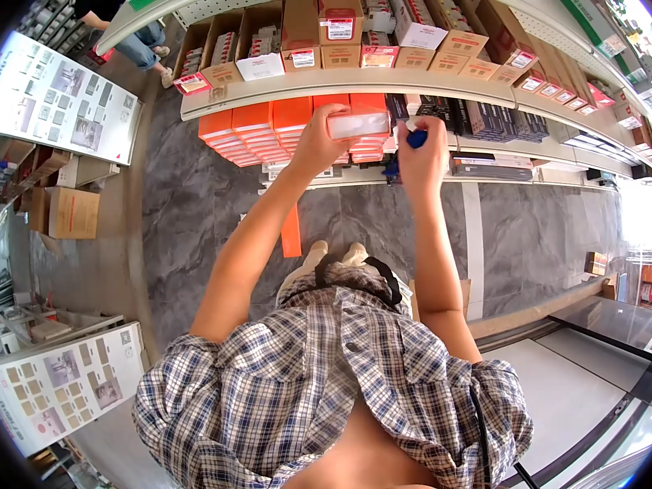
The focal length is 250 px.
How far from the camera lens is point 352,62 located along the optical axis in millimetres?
443

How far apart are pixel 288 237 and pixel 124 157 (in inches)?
65.46

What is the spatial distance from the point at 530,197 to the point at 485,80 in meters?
1.536

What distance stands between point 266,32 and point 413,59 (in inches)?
14.04

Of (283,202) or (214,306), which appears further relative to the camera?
(283,202)

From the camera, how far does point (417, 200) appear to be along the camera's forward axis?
32.8 cm

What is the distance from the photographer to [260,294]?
146.7cm

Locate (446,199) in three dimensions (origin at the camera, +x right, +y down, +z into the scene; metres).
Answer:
(0.814, -0.302, 1.525)

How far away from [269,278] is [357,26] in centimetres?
134.2

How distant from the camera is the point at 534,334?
4.357ft

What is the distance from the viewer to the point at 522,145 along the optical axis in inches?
33.13

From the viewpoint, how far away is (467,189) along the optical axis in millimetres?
1440

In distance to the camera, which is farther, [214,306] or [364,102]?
[364,102]

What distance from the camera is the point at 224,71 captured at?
43.2 centimetres

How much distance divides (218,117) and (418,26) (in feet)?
1.757

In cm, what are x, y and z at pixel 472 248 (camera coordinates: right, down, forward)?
(98.6, 3.2, 147.7)

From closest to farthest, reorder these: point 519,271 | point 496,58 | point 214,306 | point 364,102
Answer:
point 214,306 < point 496,58 < point 364,102 < point 519,271

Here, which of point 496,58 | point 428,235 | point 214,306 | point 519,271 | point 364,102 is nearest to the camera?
point 214,306

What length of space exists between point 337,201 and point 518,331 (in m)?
1.643

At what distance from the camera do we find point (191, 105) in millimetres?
491

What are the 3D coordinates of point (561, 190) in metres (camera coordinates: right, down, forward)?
(2.043, -0.451, 1.398)

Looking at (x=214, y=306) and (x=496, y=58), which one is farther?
(x=496, y=58)

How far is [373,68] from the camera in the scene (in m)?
0.471
